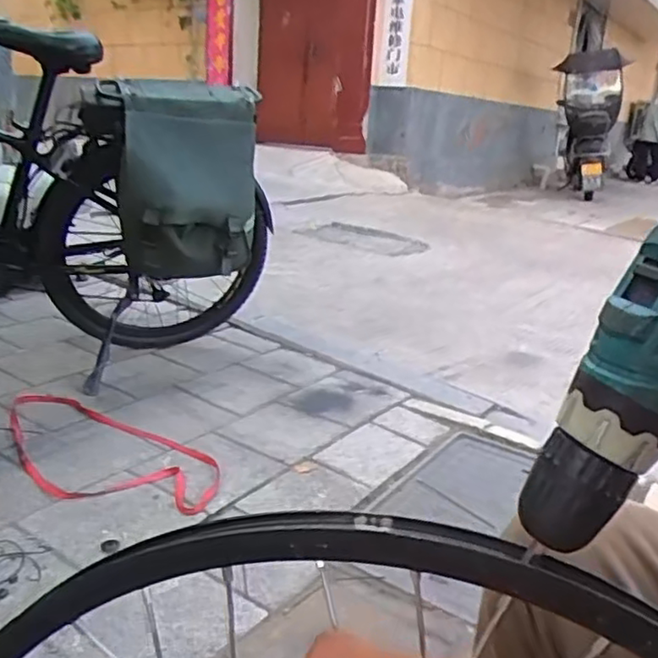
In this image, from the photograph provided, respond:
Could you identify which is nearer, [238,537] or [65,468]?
[238,537]

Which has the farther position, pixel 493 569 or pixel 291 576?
pixel 291 576

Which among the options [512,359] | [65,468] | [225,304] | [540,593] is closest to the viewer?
[540,593]

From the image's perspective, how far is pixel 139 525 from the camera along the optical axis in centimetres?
116.2

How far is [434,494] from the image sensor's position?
55.18 inches

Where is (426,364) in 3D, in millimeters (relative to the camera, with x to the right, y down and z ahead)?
(307, 113, 2061)

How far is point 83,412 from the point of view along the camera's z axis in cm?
151.3

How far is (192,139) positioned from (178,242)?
24.3cm

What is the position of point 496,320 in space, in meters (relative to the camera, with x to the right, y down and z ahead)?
(0.693, -0.037, 2.704)

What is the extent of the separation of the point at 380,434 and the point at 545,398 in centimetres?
61.4

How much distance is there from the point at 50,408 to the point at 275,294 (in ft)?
3.680

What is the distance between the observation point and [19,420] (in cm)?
143.6

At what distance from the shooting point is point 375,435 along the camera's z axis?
158.4 centimetres

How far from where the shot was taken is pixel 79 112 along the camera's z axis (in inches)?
57.07

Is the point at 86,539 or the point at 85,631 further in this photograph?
the point at 86,539

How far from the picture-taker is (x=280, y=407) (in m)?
1.678

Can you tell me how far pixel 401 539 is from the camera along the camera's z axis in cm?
30.5

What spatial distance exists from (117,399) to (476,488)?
878 millimetres

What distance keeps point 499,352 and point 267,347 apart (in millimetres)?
829

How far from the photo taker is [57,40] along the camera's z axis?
1.287 m

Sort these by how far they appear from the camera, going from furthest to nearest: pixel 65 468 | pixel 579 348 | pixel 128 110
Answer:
pixel 579 348 → pixel 128 110 → pixel 65 468

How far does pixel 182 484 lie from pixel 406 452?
20.91 inches

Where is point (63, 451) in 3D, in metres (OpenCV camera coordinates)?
(-0.543, 0.250, 1.342)
